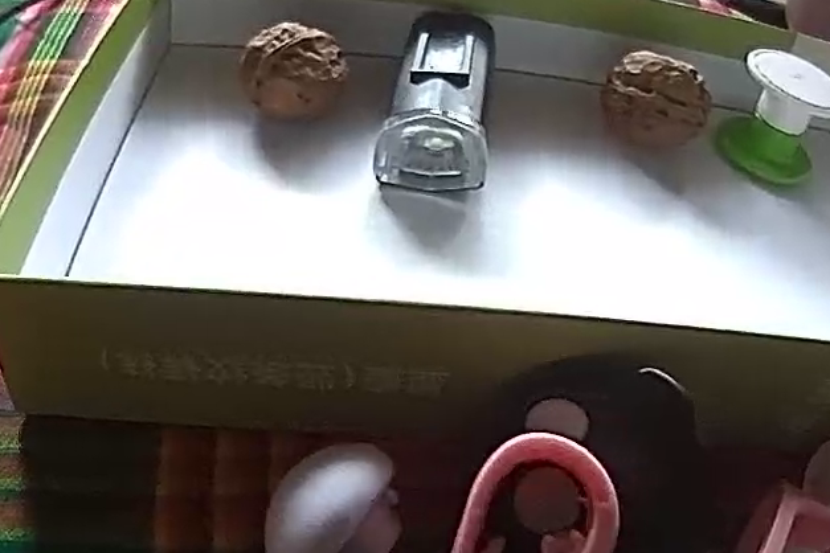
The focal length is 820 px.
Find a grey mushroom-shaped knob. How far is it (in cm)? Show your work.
Position in the image: (328, 512)
Edge pixels: (265, 520), (399, 512)
Apparent span = sqrt((399 - 265)**2 + (520 - 512)**2) = 134 px
Actual span ~ 2.2 cm
Depth = focal length * actual span / apparent span = 820 * 2.2 / 134 = 13.5 cm
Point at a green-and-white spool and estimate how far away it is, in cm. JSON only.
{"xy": [783, 122], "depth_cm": 22.6}
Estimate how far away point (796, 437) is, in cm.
16.0
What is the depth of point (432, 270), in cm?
18.2
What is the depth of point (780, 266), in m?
0.21
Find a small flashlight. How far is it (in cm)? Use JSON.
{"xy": [438, 115], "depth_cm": 18.3}
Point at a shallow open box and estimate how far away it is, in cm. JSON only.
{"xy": [505, 360], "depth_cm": 13.5}
